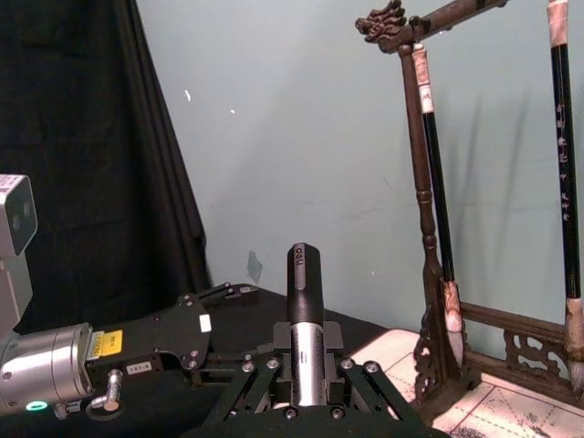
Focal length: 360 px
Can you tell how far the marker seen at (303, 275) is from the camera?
roughly 17.3 cm
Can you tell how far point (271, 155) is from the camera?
roughly 64.3 cm
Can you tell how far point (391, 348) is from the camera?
roughly 45.5 cm
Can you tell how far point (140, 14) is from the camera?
roughly 90.0 cm
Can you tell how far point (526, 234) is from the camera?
roughly 34.9 cm
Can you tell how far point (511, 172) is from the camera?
roughly 34.6 cm
